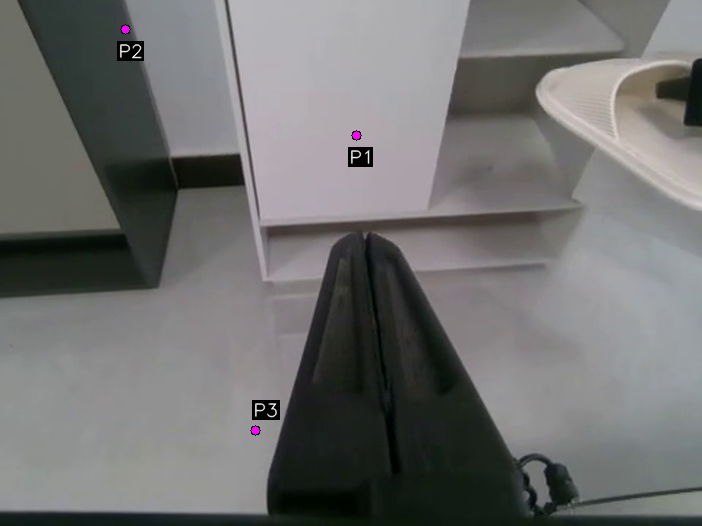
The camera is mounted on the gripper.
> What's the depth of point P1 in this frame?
600 mm
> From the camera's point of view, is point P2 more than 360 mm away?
yes
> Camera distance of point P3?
633 mm
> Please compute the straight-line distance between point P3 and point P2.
619 mm
